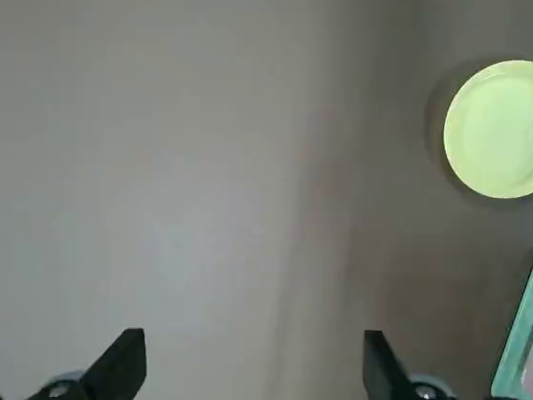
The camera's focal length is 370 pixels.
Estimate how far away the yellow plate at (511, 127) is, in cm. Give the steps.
Physical size ≈ 18.7 cm
Edge pixels: (511, 60), (511, 198)
Apparent size = 198 - 60 = 138 px
Depth = focal length * physical size / apparent size = 370 * 18.7 / 138 = 50.1 cm
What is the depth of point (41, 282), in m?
0.555
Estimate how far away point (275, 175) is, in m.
0.532
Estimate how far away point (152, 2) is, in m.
0.499
